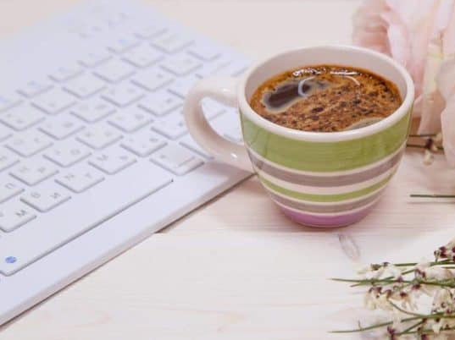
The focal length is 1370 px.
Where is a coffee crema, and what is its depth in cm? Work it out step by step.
Pixel: (326, 98)
Endpoints: (250, 101), (401, 98)
Span in the image = sqrt((401 - 250)**2 + (101 - 98)**2) = 151 px
Actual span ~ 5.8 cm
Depth = focal length * actual span / span in the image = 1370 * 5.8 / 151 = 52.6 cm
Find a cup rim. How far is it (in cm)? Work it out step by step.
Pixel: (329, 135)
Endpoints: (237, 103), (413, 96)
Span in the image = sqrt((413 - 237)**2 + (103 - 96)**2) = 176 px
Actual span ~ 6.4 cm
Depth = focal length * actual span / span in the image = 1370 * 6.4 / 176 = 49.8 cm
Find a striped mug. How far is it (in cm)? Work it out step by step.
Pixel: (309, 156)
Endpoints: (184, 108), (397, 162)
Span in the image = sqrt((397 - 184)**2 + (162 - 108)**2) = 220 px
Actual span ~ 8.2 cm
Depth = focal length * actual span / span in the image = 1370 * 8.2 / 220 = 51.1 cm
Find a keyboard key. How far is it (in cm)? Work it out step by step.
Pixel: (176, 160)
Endpoints: (152, 156), (202, 164)
Span in the image = sqrt((202 - 152)**2 + (164 - 156)**2) = 51 px
Actual span ~ 2.0 cm
Depth = focal length * actual span / span in the image = 1370 * 2.0 / 51 = 53.7 cm
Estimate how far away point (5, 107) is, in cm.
58.4
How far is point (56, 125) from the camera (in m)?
0.571
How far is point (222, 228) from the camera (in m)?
0.531
